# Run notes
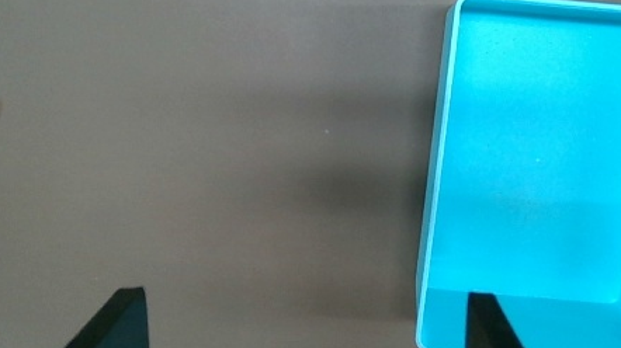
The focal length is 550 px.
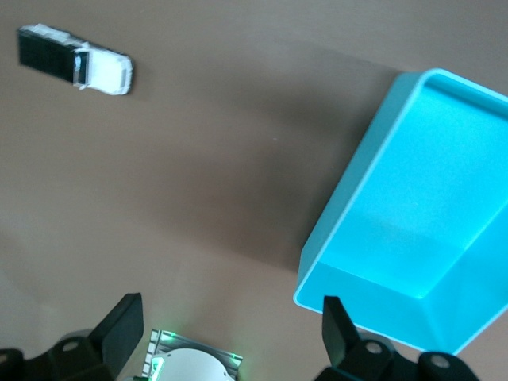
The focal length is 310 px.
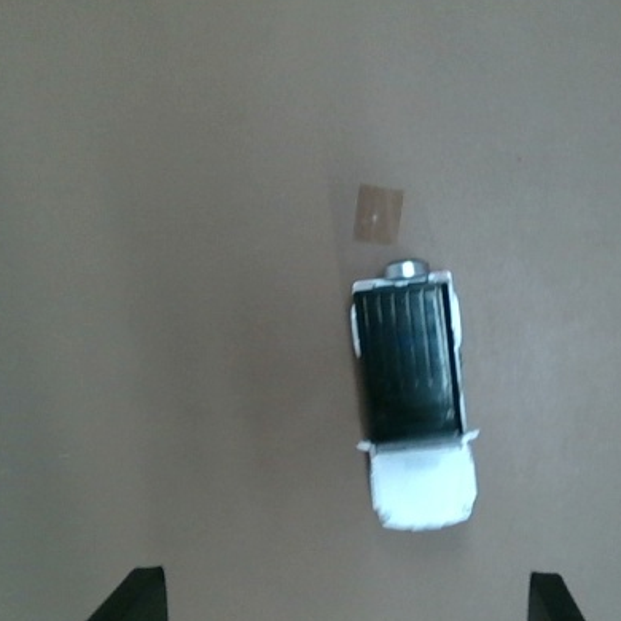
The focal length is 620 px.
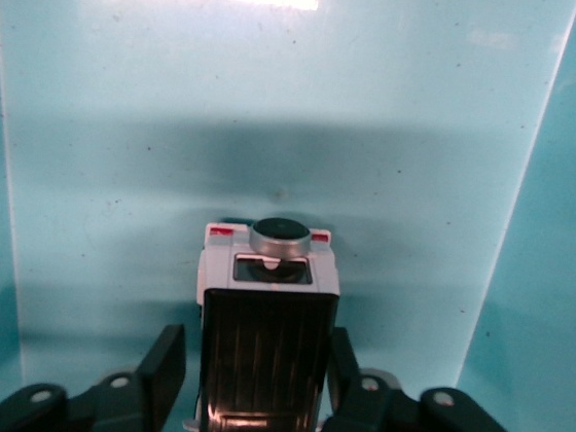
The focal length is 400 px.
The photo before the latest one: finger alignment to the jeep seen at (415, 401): Right by 2 centimeters, up by 3 centimeters
